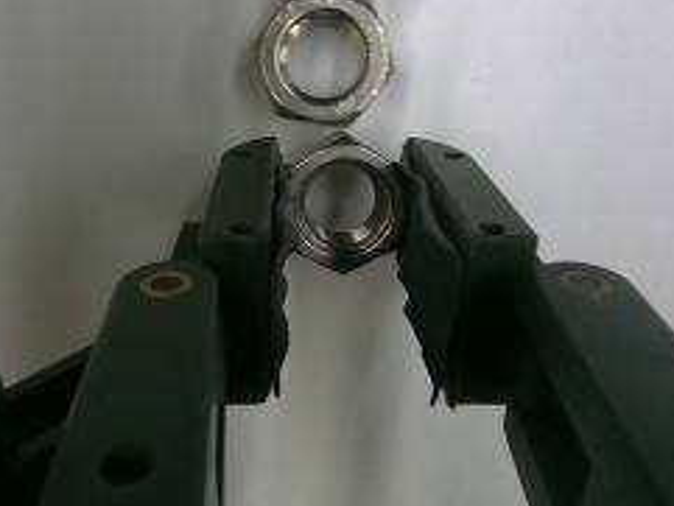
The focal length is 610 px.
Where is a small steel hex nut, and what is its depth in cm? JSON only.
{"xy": [337, 250], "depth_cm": 9.6}
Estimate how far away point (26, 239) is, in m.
0.116
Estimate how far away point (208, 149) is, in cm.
11.4
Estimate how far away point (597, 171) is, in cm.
11.4
